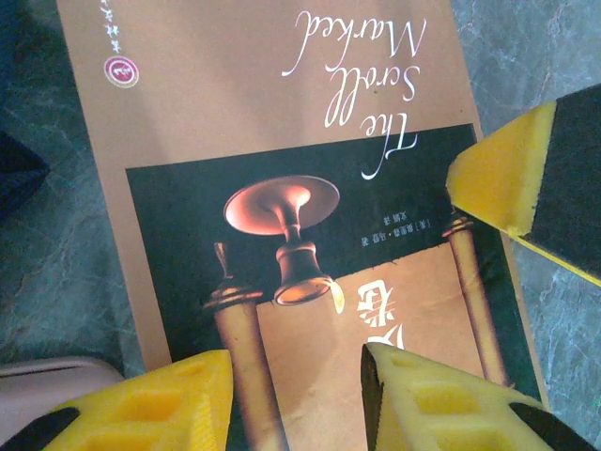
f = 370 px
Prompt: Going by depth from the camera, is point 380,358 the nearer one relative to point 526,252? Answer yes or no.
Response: Yes.

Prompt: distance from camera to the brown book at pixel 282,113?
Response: Roughly 11.3 centimeters from the viewpoint.

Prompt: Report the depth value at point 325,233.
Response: Point 325,233 sits about 11.7 centimeters away.

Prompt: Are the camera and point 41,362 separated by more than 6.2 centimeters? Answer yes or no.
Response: Yes.

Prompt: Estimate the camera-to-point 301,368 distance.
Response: Depth: 11.0 centimeters.

